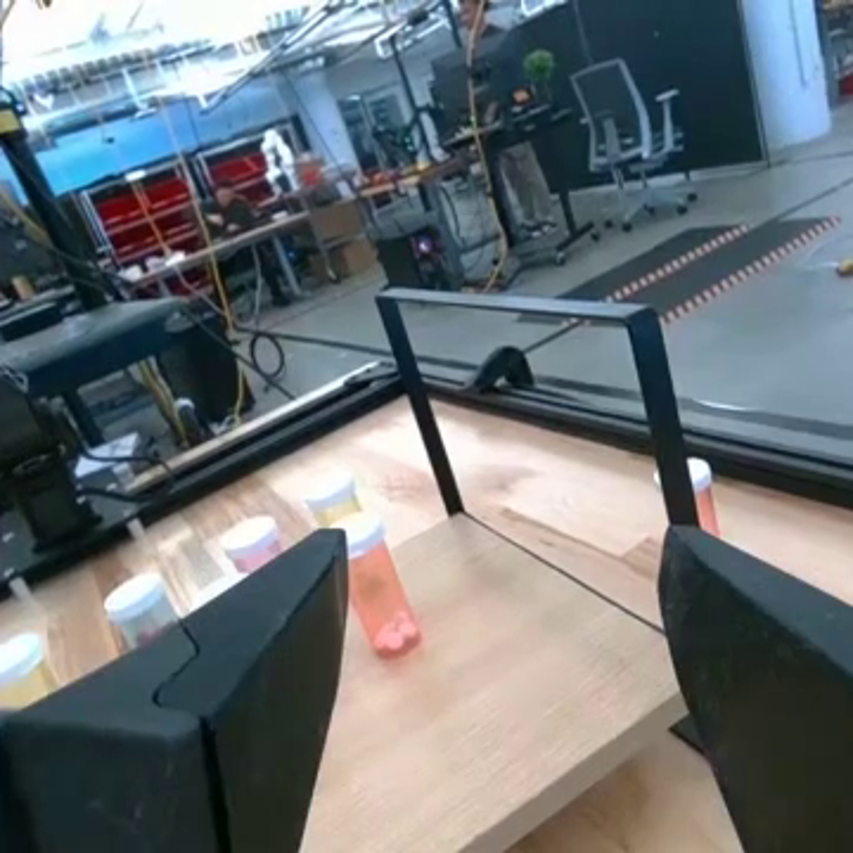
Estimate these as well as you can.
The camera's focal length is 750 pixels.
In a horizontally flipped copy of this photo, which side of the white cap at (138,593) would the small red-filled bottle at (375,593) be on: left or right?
left
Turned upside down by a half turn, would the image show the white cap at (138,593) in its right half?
yes
